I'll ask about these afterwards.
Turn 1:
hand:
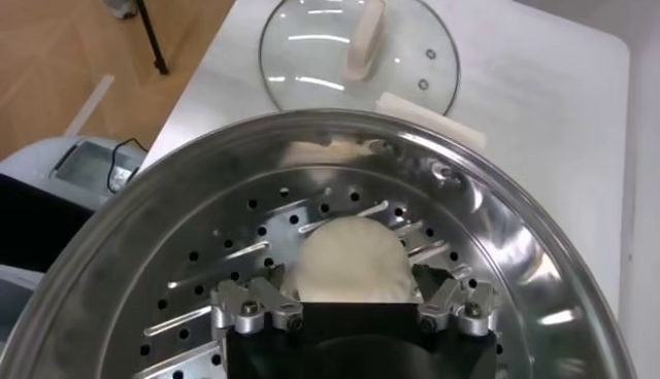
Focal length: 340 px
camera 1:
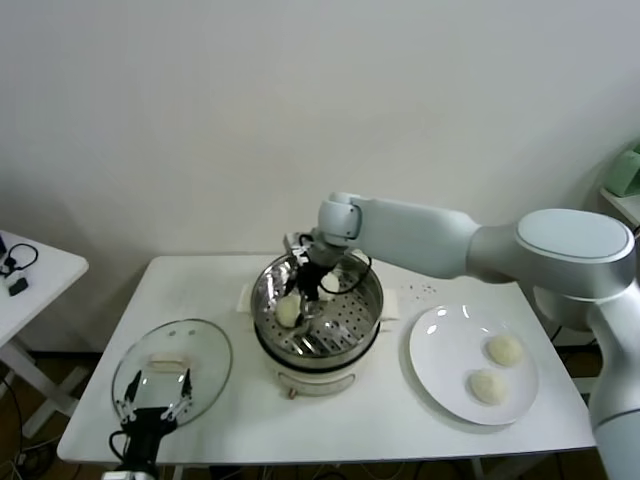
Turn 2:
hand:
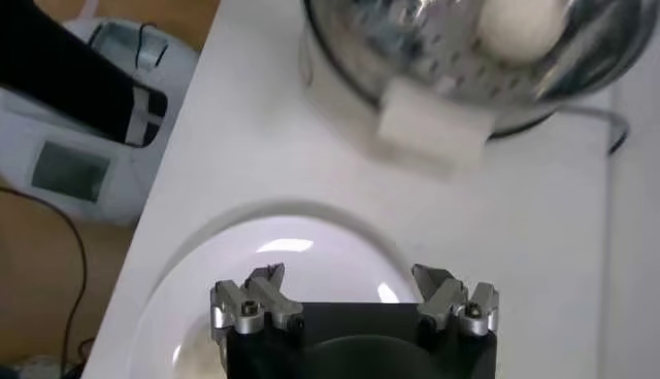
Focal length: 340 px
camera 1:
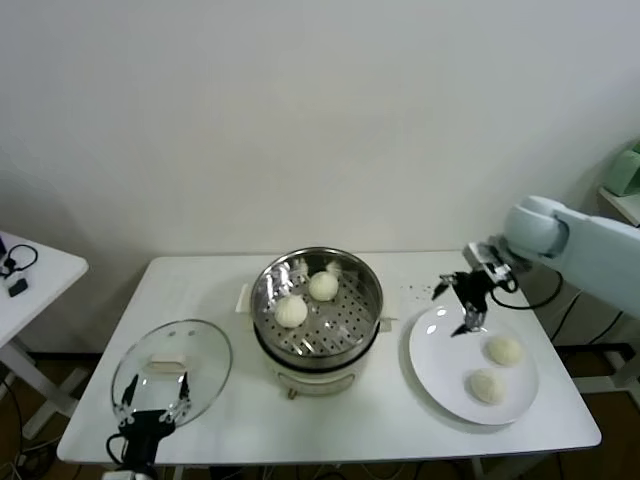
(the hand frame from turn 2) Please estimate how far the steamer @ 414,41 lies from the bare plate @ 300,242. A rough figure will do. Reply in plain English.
Somewhere around 240 mm.
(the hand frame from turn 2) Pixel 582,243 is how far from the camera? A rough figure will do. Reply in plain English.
Its depth is about 461 mm.
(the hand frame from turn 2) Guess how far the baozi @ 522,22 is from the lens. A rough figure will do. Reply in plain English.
298 mm.
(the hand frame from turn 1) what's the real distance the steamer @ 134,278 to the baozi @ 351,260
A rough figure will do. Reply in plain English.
The distance is about 141 mm.
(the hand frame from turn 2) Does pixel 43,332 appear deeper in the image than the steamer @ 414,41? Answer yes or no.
yes
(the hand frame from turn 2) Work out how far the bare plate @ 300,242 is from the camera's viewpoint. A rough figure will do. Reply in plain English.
Close to 394 mm.
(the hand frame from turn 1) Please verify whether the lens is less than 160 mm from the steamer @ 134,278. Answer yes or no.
no
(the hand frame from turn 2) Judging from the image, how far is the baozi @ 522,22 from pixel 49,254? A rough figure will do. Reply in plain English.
My estimate is 1323 mm.
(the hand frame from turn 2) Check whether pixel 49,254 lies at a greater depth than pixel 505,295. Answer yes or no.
yes
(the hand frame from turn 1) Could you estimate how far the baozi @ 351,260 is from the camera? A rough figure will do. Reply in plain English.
236 mm from the camera.
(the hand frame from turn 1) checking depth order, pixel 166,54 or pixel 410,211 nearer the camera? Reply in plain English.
Pixel 410,211 is closer to the camera.
